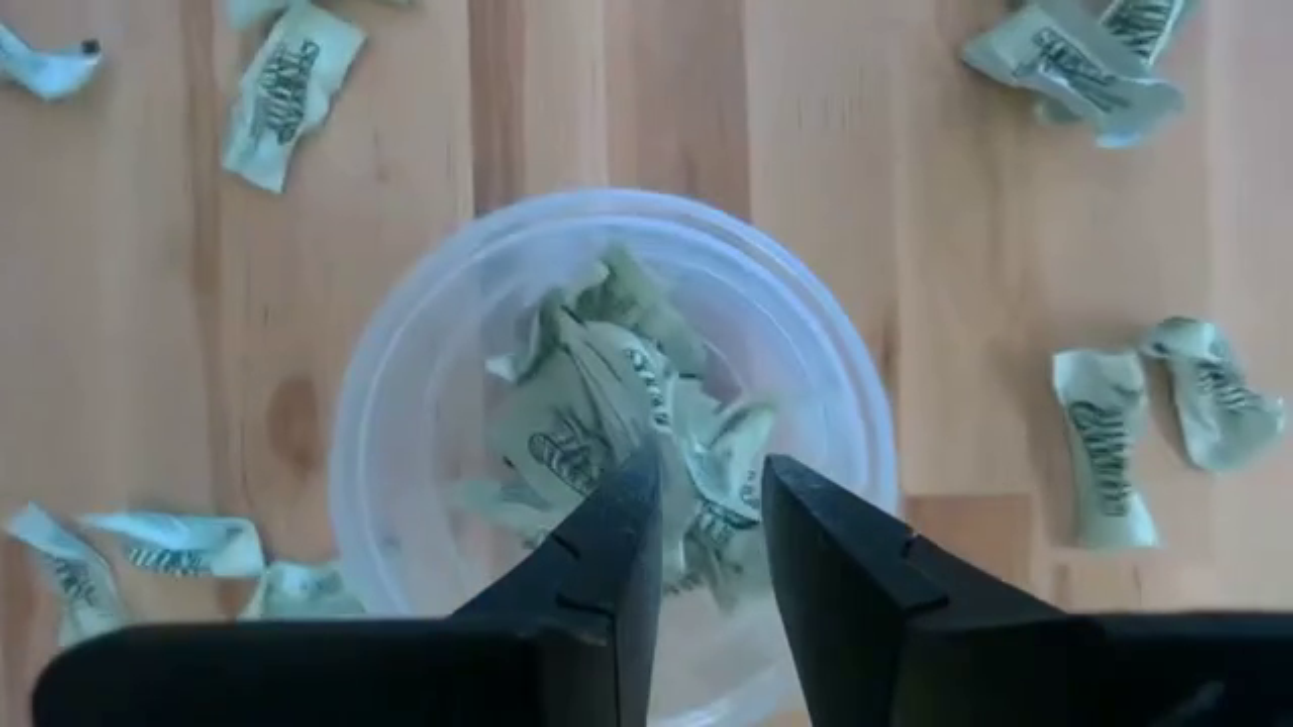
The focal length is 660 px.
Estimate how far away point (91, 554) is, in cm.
22.1
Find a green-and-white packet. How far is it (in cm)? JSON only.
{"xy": [293, 77], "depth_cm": 21.0}
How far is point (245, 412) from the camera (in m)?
0.219
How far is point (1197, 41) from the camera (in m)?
0.192
